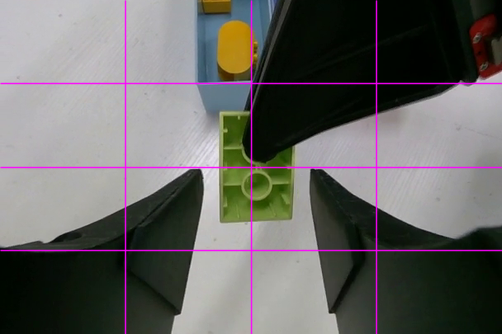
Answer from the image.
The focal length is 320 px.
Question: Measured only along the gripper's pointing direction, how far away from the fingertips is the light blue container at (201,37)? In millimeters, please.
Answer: 207 millimetres

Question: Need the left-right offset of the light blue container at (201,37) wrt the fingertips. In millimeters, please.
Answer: Left: 60 millimetres

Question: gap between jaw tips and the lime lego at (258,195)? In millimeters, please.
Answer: 9 millimetres

